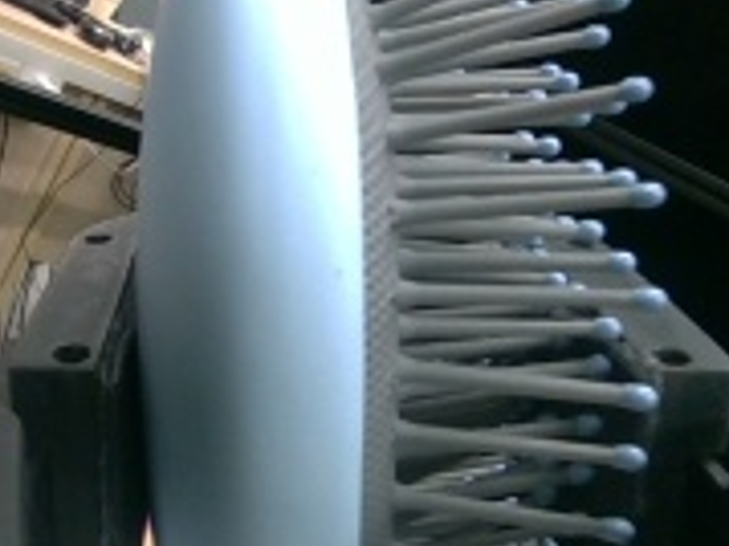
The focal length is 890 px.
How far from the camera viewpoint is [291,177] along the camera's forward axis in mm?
74

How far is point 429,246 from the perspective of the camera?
0.091m

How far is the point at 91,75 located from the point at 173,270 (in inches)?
58.90

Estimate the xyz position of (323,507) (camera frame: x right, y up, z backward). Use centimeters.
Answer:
(-0.4, -1.9, -7.5)

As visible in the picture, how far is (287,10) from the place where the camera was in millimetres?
76

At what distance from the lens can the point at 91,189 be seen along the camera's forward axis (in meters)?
1.593

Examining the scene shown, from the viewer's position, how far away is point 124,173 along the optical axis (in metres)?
1.620

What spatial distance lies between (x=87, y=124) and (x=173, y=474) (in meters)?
1.152

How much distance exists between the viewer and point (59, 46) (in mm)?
1404

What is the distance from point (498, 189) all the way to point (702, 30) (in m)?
1.271

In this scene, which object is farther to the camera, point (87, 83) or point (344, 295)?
point (87, 83)

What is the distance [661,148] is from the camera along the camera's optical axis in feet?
4.123

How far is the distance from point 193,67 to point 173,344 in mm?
25

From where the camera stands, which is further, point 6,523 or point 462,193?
point 462,193

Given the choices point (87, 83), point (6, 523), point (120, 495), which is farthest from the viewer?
point (87, 83)

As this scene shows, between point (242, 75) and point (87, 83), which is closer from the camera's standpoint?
point (242, 75)

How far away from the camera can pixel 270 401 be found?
74mm

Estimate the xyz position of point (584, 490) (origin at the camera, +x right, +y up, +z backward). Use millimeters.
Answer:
(20, -21, -89)

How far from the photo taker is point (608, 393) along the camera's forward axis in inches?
3.40

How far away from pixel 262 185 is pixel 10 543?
34 millimetres

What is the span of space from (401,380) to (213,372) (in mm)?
20

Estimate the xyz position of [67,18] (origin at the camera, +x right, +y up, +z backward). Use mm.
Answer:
(-552, 473, -1565)

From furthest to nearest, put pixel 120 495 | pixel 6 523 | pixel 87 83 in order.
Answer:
1. pixel 87 83
2. pixel 120 495
3. pixel 6 523
